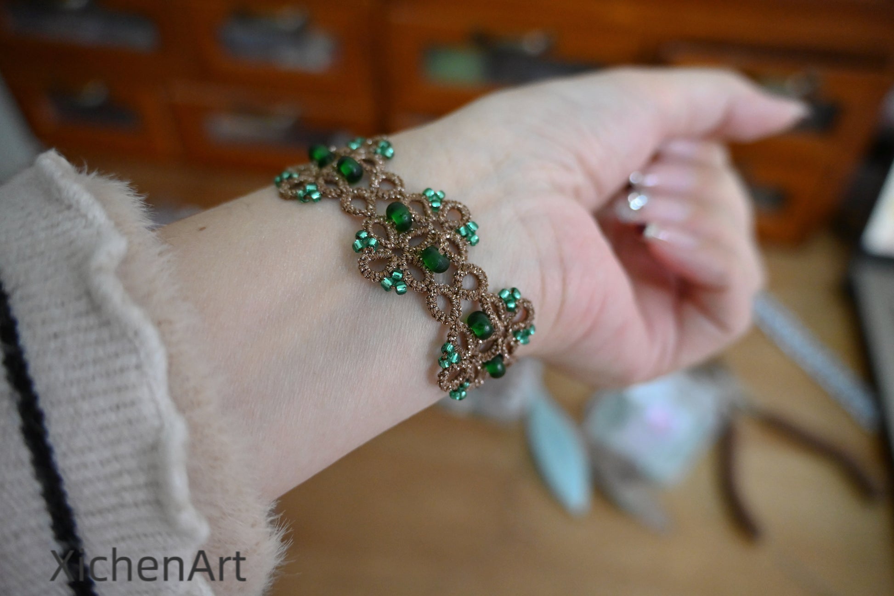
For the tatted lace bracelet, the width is 2.3cm.
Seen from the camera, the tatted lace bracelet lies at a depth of 14.3cm.
